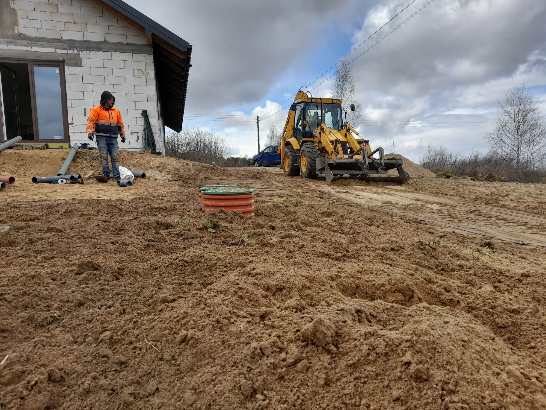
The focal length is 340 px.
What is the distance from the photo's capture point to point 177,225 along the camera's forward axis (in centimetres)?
416

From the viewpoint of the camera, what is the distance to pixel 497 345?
1827 millimetres

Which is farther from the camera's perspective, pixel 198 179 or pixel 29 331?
pixel 198 179

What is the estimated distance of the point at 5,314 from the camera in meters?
2.06

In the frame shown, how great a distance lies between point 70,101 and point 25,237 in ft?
29.8

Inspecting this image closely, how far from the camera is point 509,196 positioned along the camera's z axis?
8.76 meters

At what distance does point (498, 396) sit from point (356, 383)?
0.57m

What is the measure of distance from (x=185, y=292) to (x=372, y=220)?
3631 millimetres

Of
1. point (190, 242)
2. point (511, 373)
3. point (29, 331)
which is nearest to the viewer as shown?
point (511, 373)

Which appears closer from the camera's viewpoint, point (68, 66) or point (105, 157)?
point (105, 157)

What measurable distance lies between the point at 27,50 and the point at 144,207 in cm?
878

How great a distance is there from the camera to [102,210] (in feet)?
15.4

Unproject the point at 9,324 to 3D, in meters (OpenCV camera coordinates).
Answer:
(-1.51, 0.69, 1.98)

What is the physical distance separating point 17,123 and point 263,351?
14.1m

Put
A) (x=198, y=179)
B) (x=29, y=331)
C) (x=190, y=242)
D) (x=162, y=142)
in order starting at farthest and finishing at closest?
(x=162, y=142) → (x=198, y=179) → (x=190, y=242) → (x=29, y=331)

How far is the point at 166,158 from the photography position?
35.6 feet

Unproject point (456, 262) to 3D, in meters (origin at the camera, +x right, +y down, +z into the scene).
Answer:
(1.76, 0.55, 3.29)

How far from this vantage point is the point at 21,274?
2.50 meters

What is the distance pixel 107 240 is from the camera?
3.38 m

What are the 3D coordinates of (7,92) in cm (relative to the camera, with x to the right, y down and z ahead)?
(-879, -372, 1136)

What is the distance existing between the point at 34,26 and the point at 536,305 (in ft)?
44.1

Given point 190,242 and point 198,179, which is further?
point 198,179

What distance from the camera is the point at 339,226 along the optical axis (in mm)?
4730
